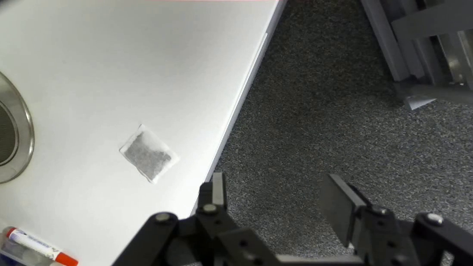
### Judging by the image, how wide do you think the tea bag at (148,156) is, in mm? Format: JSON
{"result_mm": 77}

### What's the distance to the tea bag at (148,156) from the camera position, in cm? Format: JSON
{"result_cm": 49.5}

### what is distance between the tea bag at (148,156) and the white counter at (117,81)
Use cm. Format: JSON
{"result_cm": 12.1}

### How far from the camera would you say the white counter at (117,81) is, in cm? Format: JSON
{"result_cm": 46.8}

